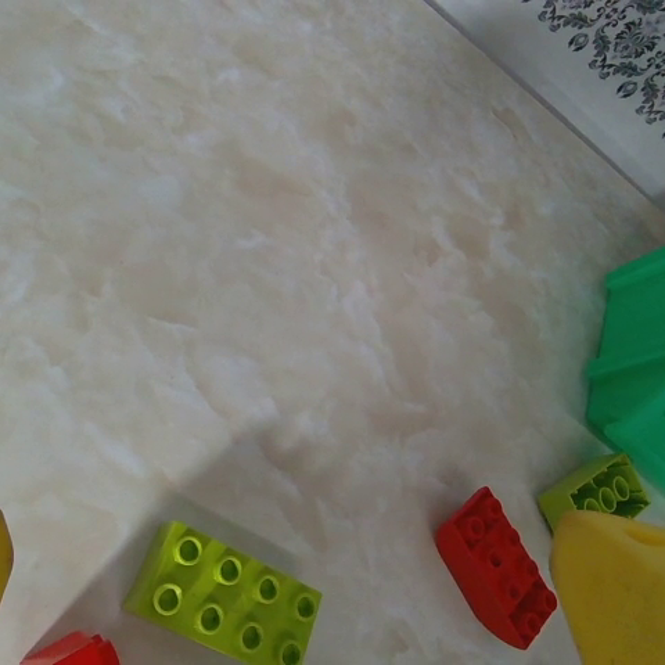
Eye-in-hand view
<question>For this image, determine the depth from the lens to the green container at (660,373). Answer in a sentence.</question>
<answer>The distance from the camera to the green container at (660,373) is 307 millimetres.</answer>
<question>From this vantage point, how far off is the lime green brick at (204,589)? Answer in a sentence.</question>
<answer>The estimated depth of the lime green brick at (204,589) from the camera is 183 millimetres.</answer>
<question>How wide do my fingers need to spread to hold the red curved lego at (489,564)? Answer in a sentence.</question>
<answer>The red curved lego at (489,564) is approximately 35 millimetres in width.</answer>
